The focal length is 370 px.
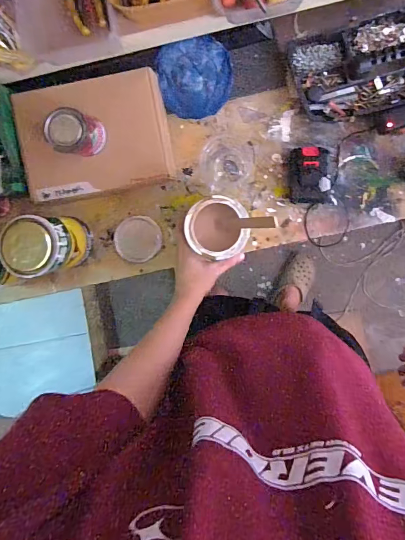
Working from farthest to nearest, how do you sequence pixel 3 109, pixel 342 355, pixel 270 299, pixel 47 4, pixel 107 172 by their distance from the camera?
pixel 270 299
pixel 107 172
pixel 3 109
pixel 47 4
pixel 342 355

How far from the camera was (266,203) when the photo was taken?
703 millimetres

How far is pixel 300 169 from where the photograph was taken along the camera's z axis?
64.1 cm

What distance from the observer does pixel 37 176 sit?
0.70 meters

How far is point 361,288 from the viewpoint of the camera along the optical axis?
1.35m

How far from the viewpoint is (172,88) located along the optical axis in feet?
2.21

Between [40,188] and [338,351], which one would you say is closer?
[338,351]

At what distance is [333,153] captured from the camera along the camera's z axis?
0.67 m

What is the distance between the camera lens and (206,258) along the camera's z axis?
2.010 ft

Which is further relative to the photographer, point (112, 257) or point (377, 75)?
point (112, 257)

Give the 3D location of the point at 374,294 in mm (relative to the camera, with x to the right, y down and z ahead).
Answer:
(648, 80, 1350)

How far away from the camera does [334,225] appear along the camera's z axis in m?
0.69

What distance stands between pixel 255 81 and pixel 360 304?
982 mm

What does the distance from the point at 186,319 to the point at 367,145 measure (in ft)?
1.52

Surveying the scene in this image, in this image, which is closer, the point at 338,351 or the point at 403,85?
the point at 338,351

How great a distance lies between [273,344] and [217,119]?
1.433 feet

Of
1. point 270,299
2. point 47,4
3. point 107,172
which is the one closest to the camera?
point 47,4

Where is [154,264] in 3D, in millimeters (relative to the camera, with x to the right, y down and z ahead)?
(-92, -21, 761)

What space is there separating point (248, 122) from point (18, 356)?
188.3 centimetres

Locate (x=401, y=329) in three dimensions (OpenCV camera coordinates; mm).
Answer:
(742, 206, 1348)

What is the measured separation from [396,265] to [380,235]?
13.0 centimetres

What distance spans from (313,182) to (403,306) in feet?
3.09

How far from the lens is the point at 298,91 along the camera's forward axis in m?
0.64
